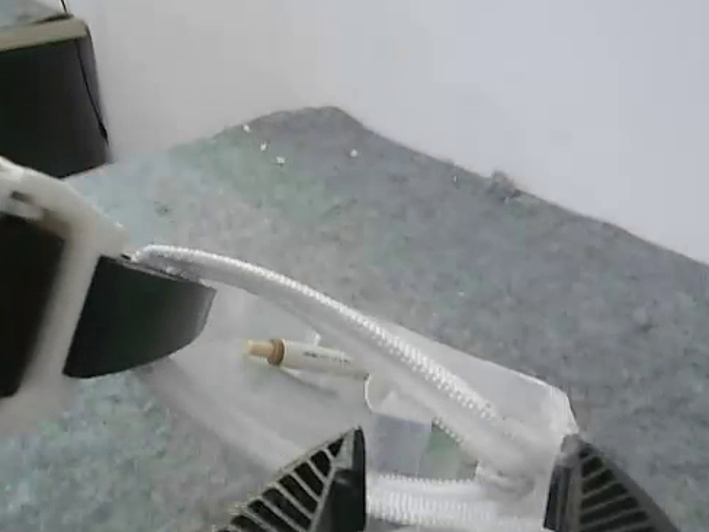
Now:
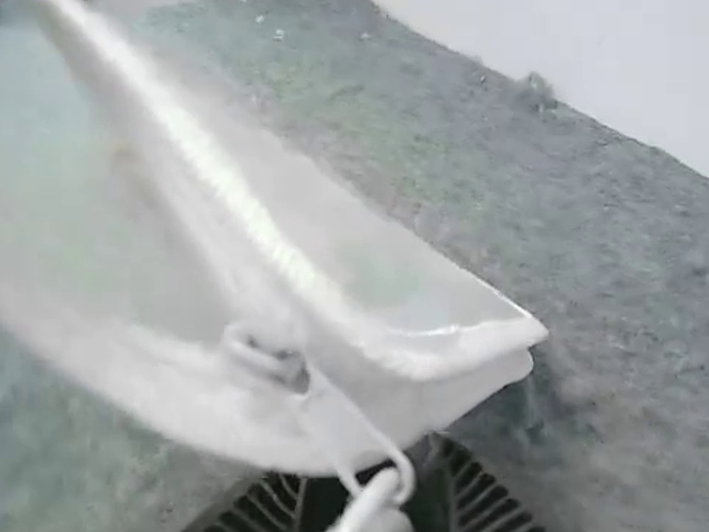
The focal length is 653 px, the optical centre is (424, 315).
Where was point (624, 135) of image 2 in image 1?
[578, 214]
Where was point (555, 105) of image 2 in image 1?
[518, 194]
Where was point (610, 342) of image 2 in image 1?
[574, 395]
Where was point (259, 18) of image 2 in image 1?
[262, 146]
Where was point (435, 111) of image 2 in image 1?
[417, 213]
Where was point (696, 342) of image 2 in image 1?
[645, 387]
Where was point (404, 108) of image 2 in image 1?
[392, 213]
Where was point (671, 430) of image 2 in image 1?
[627, 462]
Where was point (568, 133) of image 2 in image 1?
[531, 217]
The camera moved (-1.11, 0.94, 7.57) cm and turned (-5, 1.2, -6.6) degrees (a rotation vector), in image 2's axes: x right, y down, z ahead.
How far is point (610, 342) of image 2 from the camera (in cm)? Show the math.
In image 1: (574, 395)
Lens distortion: small
Without the rotation = (574, 395) rotated by (5, -1.2, 6.6) degrees = (552, 353)
Parallax in x = 552 − 610 = -58 px
Pixels from centre = 552 − 424 = 128 px
Depth = (focal length × move right − pixels from centre × move ahead) / parallax = (653 × (-1.11) − 128 × 7.57) / (-58) = (-724.83 − 968.96) / (-58) = -1693.79 / (-58) = 29.2 cm
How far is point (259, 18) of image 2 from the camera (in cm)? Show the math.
In image 1: (262, 146)
Lens distortion: small
Without the rotation = (262, 146) rotated by (5, -1.2, 6.6) degrees = (267, 64)
Parallax in y = 64 − 18 = 46 px
Pixels from centre = 64 − 315 = -251 px
Depth = (focal length × move down − pixels from centre × move ahead) / parallax = (653 × 0.94 − (-251) × 7.57) / 46 = (613.82 − (-1900.07)) / 46 = 2513.89 / 46 = 54.6 cm
